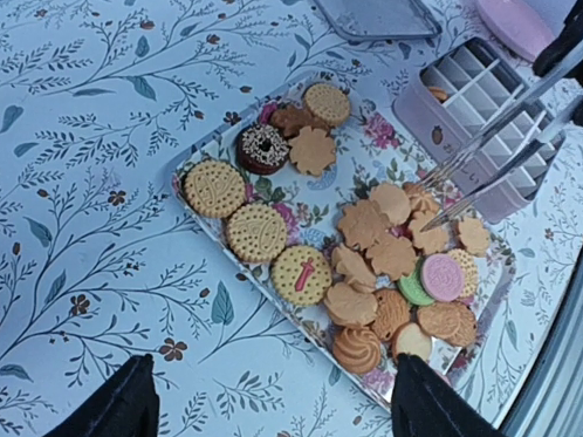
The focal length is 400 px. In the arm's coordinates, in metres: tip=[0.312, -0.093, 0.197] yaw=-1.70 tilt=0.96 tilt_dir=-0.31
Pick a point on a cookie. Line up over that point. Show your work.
Cookie: pixel (213, 185)
Going straight down, the gripper lands at: (207, 372)
Error right in the picture ≈ -0.003 m
Error up in the picture ≈ 0.143 m
Picture right, in the arm's axes = (cos(yaw), sin(yaw)) = (cos(-1.70), sin(-1.70)) = (-0.129, -0.992)
Picture up, in the arm's axes = (-sin(yaw), cos(yaw)) = (0.992, -0.129)
Move = error right × picture right + error up × picture up = -0.003 × (-0.129, -0.992) + 0.143 × (0.992, -0.129) = (0.142, -0.015) m
New position = tip + move = (0.312, -0.093) + (0.142, -0.015) = (0.454, -0.108) m
Distance to move = √(0.142² + (-0.015)²) = 0.143 m
Lined up to begin with (within 0.02 m)? 0.143 ≥ 0.02, so no
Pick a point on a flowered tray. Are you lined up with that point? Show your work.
Flowered tray: pixel (309, 203)
Going straight down, the gripper lands at: (207, 372)
Error right in the picture ≈ 0.079 m
Error up in the picture ≈ 0.141 m
Picture right, in the arm's axes = (cos(yaw), sin(yaw)) = (cos(-1.70), sin(-1.70)) = (-0.129, -0.992)
Picture up, in the arm's axes = (-sin(yaw), cos(yaw)) = (0.992, -0.129)
Move = error right × picture right + error up × picture up = 0.079 × (-0.129, -0.992) + 0.141 × (0.992, -0.129) = (0.130, -0.097) m
New position = tip + move = (0.312, -0.093) + (0.130, -0.097) = (0.442, -0.190) m
Distance to move = √(0.130² + (-0.097)²) = 0.162 m
Lined up (within 0.02 m)? 0.162 ≥ 0.02, so no
